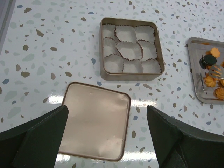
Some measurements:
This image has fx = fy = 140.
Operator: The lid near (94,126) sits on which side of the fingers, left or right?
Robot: Left.
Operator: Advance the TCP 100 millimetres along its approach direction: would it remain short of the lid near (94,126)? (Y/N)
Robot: N.
